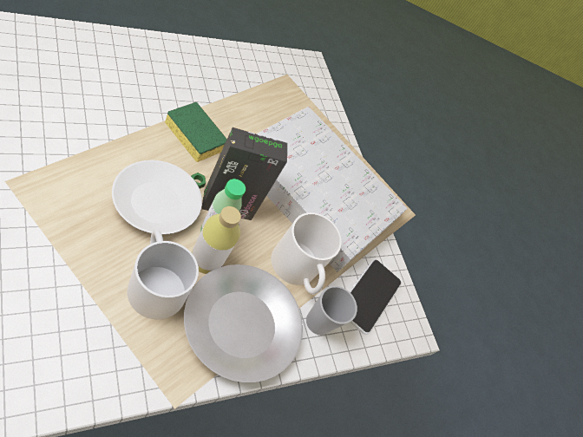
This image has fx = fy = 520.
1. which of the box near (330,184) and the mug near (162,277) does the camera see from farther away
The box
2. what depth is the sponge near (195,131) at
38.9in
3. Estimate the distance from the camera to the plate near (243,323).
33.6in
